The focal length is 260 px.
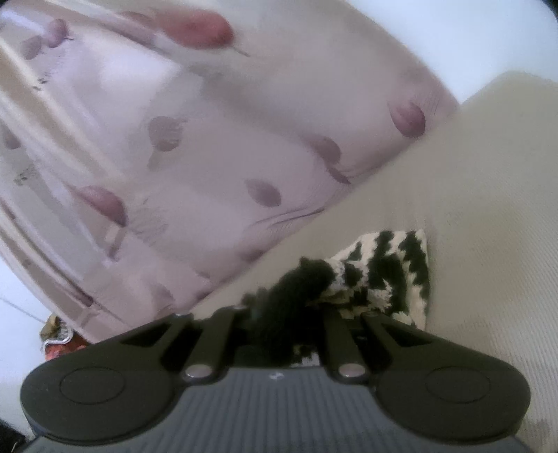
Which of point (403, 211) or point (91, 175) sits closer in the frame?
point (403, 211)

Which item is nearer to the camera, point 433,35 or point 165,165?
point 433,35

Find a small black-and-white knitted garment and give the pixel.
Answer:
[387,275]

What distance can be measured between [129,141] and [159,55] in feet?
0.601

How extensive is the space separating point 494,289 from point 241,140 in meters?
0.430

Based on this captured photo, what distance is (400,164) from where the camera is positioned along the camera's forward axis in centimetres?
36.3

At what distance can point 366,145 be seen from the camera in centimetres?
39.6

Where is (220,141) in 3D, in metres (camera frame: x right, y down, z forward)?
(-0.109, -0.168, 0.445)

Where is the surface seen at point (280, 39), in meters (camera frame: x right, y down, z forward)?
(0.000, -0.270, 0.290)

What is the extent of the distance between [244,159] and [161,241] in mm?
277

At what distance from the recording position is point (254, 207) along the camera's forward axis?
533mm

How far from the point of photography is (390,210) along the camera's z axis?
1.059 ft

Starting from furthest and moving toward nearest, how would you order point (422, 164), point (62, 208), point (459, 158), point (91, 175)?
point (62, 208) > point (91, 175) > point (422, 164) > point (459, 158)

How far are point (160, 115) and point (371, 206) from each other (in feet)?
1.314

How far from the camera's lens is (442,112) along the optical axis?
0.340 m

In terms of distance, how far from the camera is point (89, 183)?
448 mm

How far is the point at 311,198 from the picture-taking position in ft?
1.653

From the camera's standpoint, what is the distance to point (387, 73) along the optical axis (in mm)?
317
